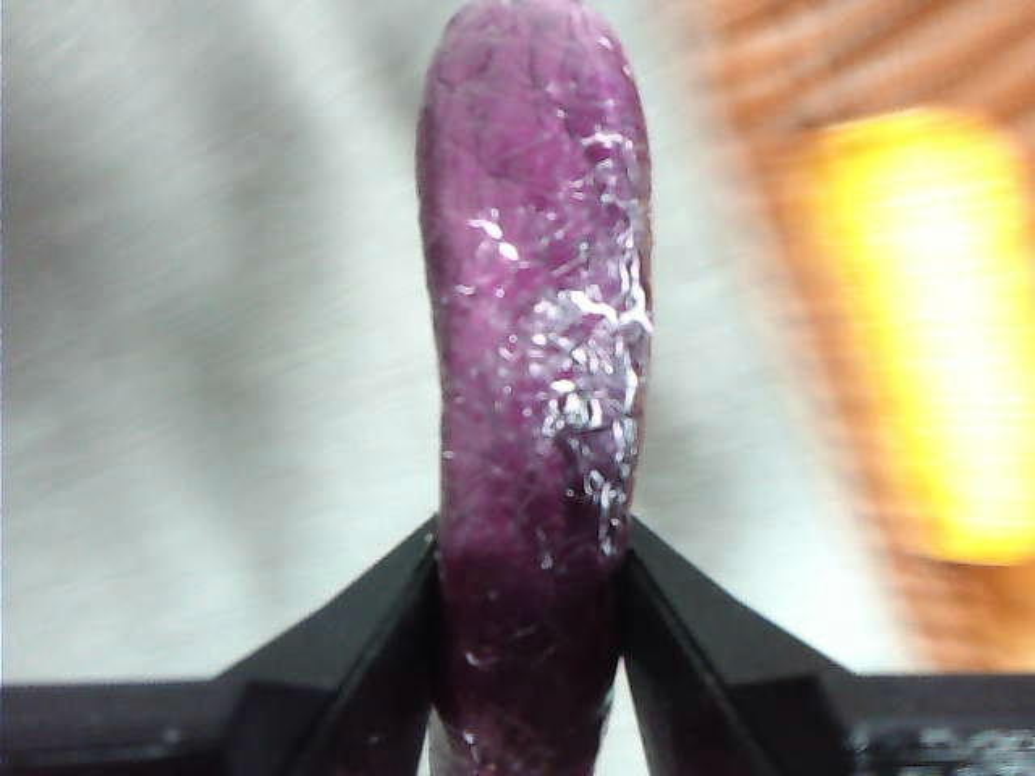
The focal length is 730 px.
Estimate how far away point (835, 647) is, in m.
0.343
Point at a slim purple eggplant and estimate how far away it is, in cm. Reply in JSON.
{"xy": [534, 165], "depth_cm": 8.7}
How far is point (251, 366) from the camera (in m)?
0.263
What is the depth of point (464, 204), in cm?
8.8
